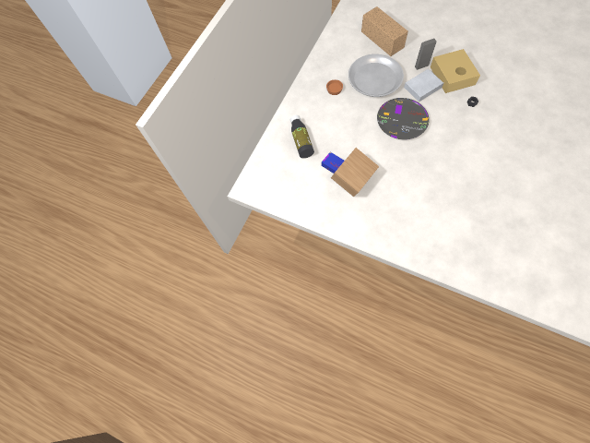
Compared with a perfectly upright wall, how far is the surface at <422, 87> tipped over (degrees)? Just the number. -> 90
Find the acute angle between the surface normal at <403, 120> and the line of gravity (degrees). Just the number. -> 0
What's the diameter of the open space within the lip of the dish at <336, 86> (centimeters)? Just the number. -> 4.6
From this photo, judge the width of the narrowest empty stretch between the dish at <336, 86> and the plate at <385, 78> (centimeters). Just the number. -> 2.2
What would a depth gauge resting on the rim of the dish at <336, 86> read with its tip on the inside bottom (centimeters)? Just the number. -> 1.1
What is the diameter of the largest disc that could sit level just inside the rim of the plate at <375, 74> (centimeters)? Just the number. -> 15.8
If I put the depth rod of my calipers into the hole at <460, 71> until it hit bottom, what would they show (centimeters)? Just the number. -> 2.5
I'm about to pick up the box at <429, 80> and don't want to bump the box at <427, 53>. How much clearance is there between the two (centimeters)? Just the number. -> 2.5
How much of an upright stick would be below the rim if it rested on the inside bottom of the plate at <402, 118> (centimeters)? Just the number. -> 0.8
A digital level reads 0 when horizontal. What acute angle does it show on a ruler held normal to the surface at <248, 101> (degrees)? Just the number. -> 0
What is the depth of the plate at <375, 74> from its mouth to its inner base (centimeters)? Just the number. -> 1.6
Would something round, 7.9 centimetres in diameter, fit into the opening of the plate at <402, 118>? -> Yes.
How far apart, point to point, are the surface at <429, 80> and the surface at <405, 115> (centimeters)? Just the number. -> 13.6
